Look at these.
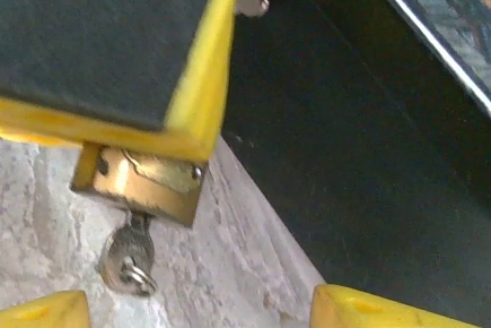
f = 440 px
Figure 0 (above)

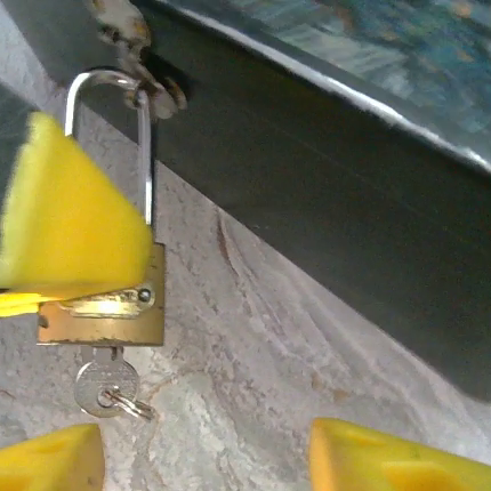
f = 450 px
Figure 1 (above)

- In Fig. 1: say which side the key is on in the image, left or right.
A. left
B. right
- A
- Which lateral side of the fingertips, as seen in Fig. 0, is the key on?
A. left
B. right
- A
